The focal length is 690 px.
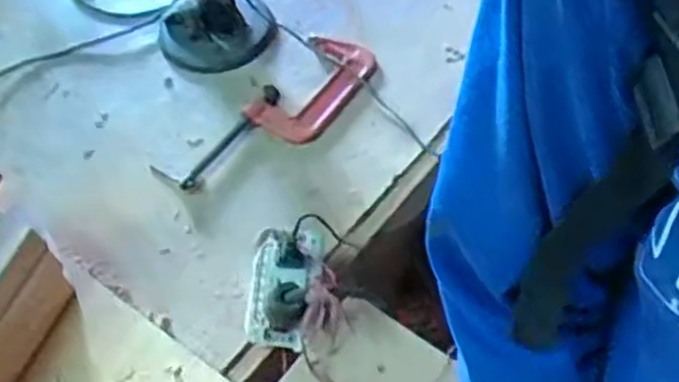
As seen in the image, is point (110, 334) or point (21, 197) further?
point (21, 197)

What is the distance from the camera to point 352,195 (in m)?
0.747

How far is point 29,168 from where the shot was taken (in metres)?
0.802

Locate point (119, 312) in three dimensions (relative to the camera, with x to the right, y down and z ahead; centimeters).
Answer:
(-21.4, 11.8, 67.0)

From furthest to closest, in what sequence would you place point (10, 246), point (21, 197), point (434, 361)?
point (21, 197) → point (10, 246) → point (434, 361)

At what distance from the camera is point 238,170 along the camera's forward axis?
761 millimetres

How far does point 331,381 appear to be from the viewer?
600 millimetres

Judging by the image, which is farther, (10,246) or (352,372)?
(10,246)

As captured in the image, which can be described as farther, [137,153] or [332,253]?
[137,153]

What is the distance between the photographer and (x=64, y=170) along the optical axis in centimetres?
78.9

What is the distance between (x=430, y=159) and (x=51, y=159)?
1.436 ft

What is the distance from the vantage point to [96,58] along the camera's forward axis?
0.860 m

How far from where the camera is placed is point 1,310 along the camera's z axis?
2.032ft

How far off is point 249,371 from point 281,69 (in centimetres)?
36.0

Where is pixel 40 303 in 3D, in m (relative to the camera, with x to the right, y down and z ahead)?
(-0.276, 0.103, 0.637)

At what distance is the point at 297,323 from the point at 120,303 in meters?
0.190

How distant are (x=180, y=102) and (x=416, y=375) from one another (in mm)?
430

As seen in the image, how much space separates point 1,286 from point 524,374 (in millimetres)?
474

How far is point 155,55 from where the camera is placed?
0.826 m

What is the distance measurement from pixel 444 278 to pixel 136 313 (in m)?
0.414

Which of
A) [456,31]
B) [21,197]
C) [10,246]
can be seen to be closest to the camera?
[10,246]

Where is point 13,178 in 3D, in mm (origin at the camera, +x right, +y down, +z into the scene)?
(-373, -14, 791)

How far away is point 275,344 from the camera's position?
621 millimetres
